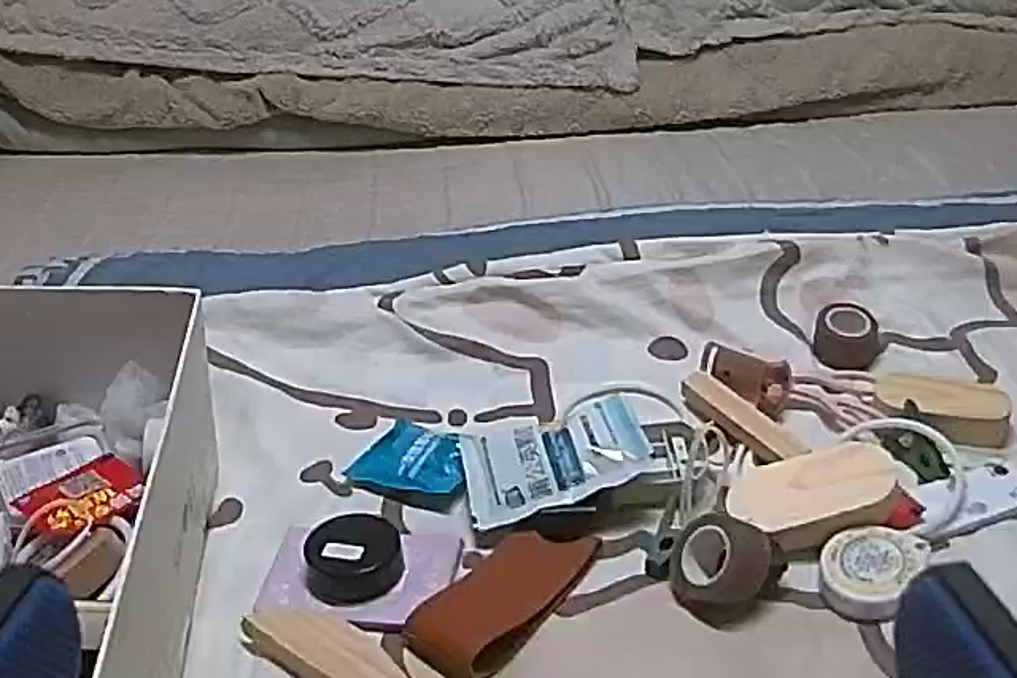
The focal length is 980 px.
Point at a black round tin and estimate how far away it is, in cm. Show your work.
Position in the image: (351, 558)
Endpoints: (304, 563), (404, 557)
Apparent size = sqrt((404 - 304)**2 + (563 - 557)**2) = 100 px
Actual size ~ 4.8 cm
Distance from the camera = focal length * actual size / apparent size = 980 * 4.8 / 100 = 47.0 cm
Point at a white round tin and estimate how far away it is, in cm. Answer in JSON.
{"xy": [870, 570], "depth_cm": 43.0}
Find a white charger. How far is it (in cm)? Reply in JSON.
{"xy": [981, 494], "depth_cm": 47.6}
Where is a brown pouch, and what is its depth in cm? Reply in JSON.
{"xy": [502, 605], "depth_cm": 42.8}
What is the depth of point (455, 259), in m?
0.69
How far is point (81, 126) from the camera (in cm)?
94.8
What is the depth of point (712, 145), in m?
0.92
